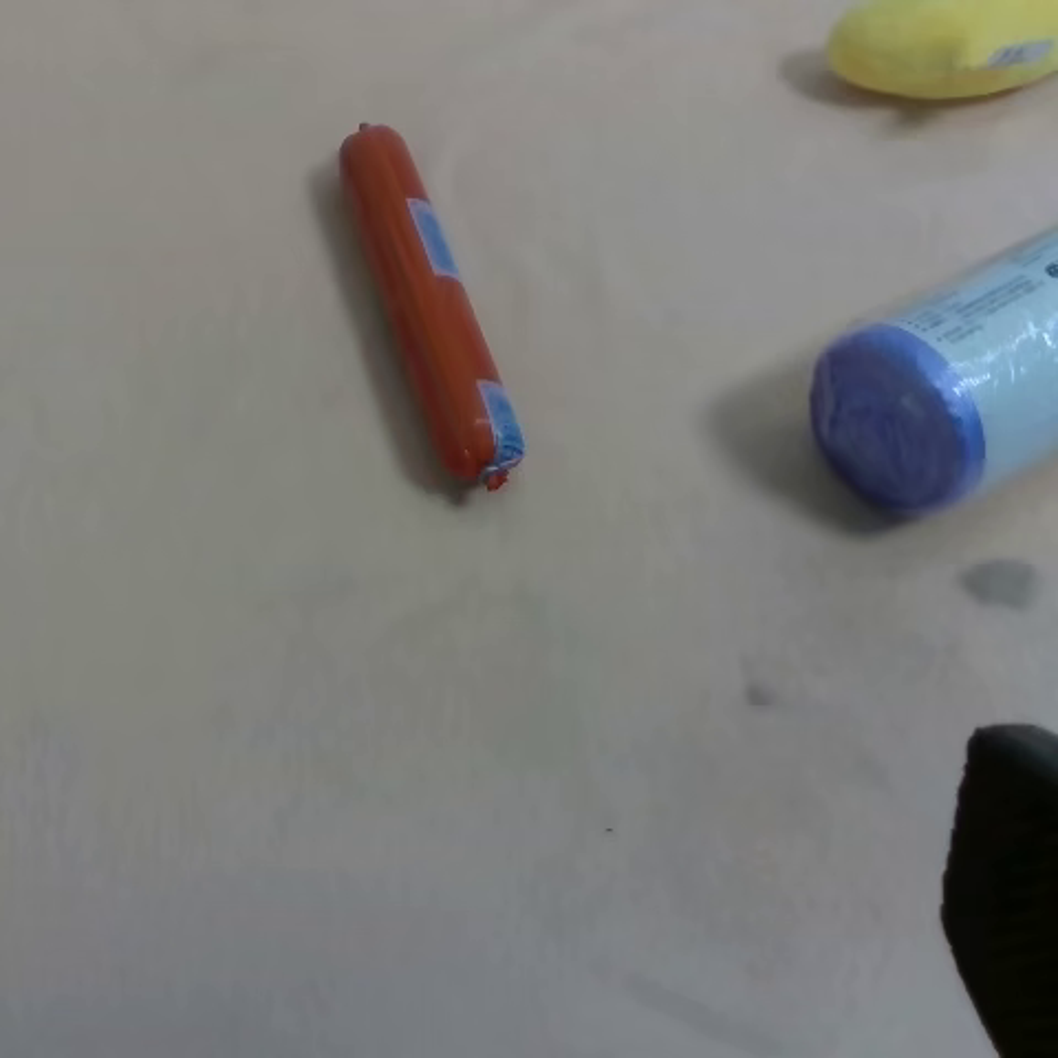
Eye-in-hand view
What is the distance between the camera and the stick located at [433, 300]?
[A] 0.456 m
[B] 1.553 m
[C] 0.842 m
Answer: A
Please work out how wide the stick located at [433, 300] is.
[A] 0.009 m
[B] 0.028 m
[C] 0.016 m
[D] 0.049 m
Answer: B
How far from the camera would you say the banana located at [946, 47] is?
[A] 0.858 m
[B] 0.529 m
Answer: B
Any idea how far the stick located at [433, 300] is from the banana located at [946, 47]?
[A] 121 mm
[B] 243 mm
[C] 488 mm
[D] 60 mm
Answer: B
